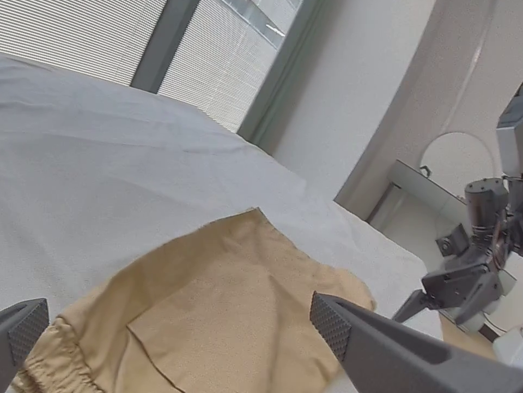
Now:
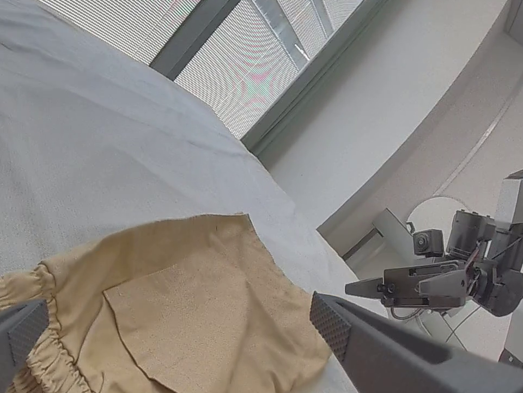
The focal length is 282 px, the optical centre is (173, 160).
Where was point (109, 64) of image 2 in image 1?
[90, 95]
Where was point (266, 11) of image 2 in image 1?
[230, 0]
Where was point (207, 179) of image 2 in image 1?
[211, 183]
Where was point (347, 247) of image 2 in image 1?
[368, 209]
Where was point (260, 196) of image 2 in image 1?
[267, 184]
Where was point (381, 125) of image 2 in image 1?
[371, 81]
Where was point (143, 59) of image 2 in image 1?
[123, 80]
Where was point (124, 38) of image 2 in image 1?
[100, 64]
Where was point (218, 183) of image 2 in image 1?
[223, 183]
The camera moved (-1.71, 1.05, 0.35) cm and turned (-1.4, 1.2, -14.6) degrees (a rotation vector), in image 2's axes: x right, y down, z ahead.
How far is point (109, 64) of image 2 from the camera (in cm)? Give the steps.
In image 1: (90, 95)
Lens distortion: small
Corrected for the turn = (90, 95) rotated by (1.4, -1.2, 14.6) degrees = (103, 68)
Disparity in x = 103 - 109 = -6 px, too small to triangulate
Depth ≈ 82.9 cm
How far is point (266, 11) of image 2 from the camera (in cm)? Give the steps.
In image 1: (230, 0)
Lens distortion: too large to triangulate
Depth ≈ 151.3 cm
